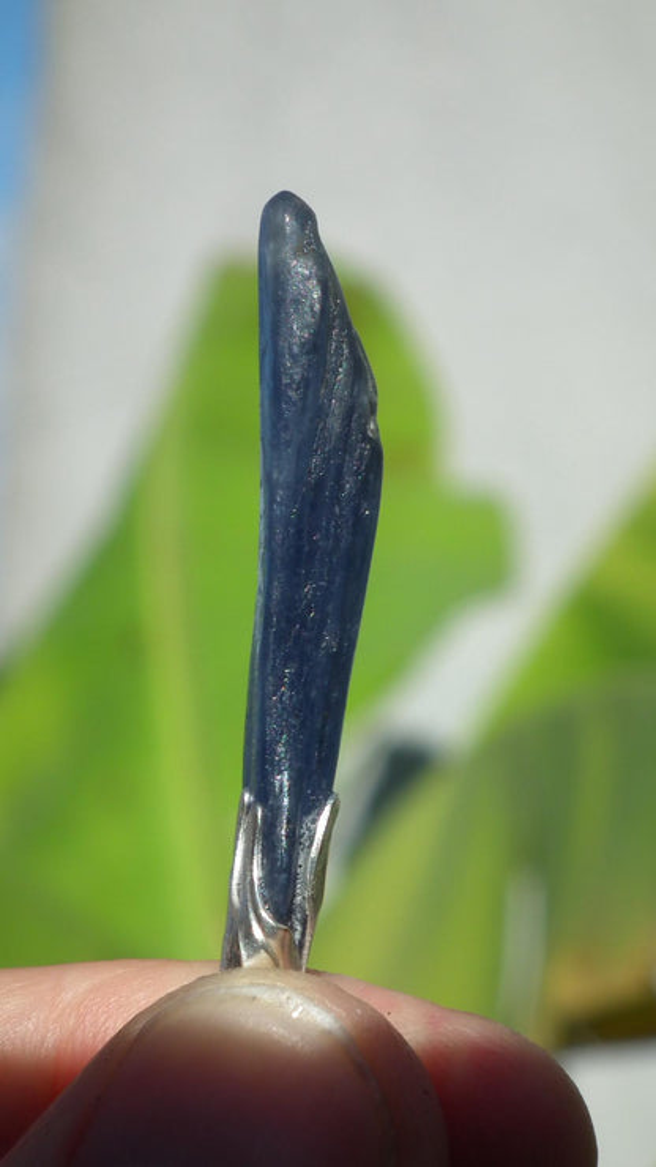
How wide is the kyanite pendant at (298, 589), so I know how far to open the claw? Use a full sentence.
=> Width-wise, the kyanite pendant at (298, 589) comes in at 0.5 centimetres.
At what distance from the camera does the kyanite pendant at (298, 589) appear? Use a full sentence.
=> The z-distance from the camera to the kyanite pendant at (298, 589) is 8.4 centimetres.
